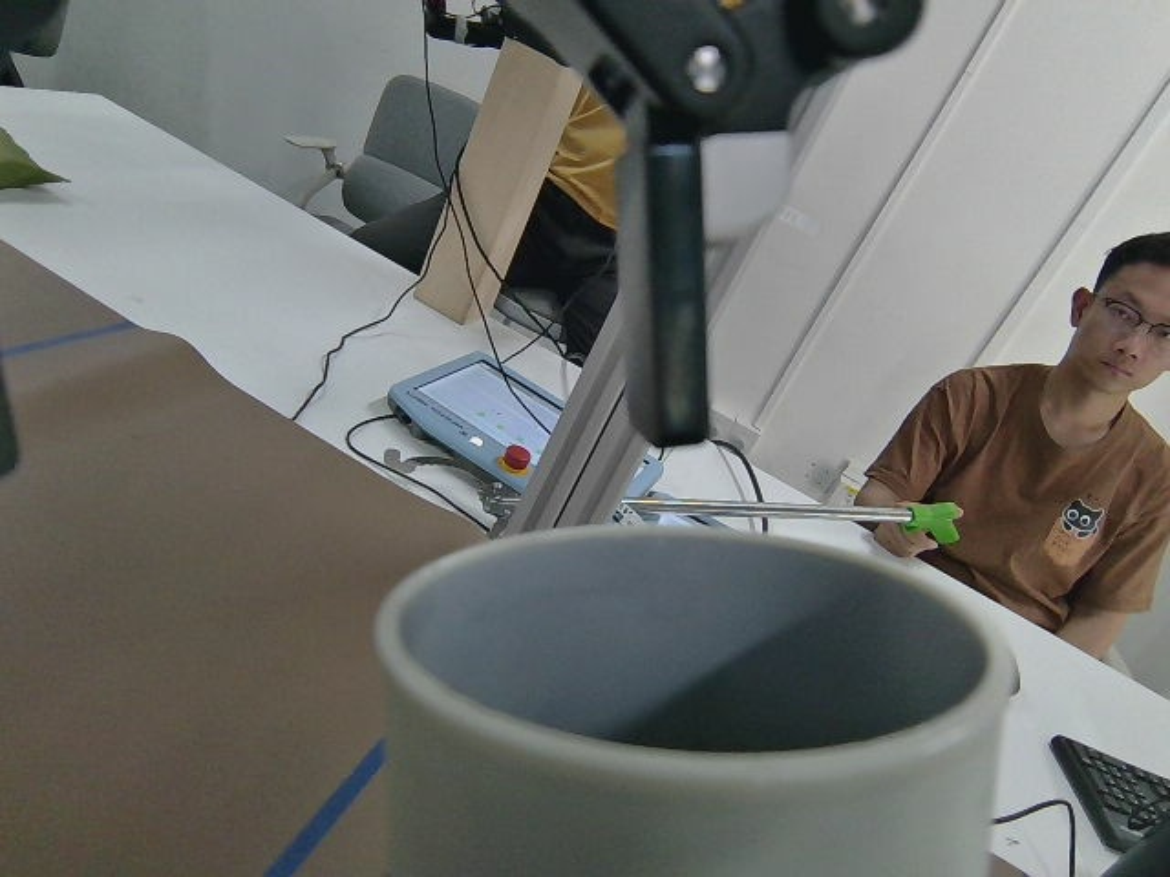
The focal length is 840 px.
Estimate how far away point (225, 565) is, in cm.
51.6
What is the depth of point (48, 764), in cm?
37.1
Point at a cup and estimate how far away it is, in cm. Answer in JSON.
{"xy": [640, 702], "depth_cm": 15.5}
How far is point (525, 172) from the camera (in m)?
1.197
